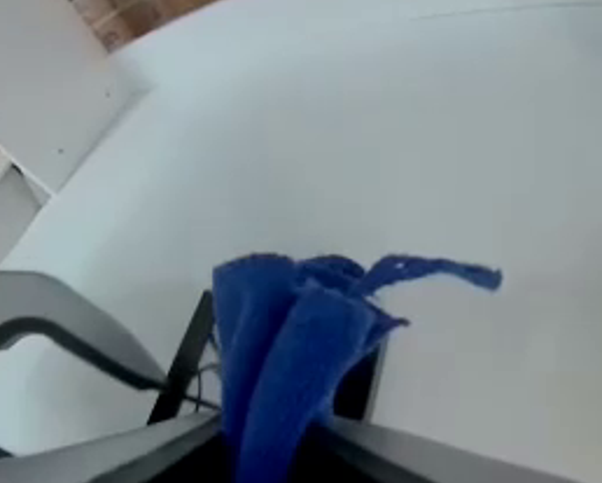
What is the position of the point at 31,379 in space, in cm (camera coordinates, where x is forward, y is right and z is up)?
(24.5, -22.9, -12.0)

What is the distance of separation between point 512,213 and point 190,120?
1.129 feet

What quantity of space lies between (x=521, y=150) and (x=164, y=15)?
54.1 cm

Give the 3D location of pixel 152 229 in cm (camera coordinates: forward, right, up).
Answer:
(29.2, -12.9, 1.0)

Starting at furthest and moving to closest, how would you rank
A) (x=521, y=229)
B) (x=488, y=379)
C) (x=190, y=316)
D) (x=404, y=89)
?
(x=404, y=89)
(x=190, y=316)
(x=521, y=229)
(x=488, y=379)

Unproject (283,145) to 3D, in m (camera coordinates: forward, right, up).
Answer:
(0.287, -0.014, 0.079)

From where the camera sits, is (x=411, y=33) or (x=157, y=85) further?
(x=157, y=85)

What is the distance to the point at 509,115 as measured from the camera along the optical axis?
21.5 cm

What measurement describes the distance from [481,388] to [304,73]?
32.3cm

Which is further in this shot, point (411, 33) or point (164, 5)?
point (164, 5)

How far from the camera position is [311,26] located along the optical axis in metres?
0.376

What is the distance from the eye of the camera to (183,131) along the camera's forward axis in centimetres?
37.8

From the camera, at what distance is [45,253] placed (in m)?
0.356

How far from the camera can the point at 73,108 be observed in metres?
0.442

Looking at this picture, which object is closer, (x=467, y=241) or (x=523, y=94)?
(x=467, y=241)

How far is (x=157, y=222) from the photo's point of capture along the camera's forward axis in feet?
0.969

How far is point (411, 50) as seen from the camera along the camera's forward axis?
0.302 metres

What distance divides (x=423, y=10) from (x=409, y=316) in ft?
1.065

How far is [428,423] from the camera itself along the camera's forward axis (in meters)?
0.137

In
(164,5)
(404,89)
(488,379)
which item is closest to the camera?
(488,379)

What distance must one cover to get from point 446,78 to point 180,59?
0.373 m

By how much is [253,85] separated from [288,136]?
5.07 inches

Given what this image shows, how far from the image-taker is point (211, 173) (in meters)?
0.305
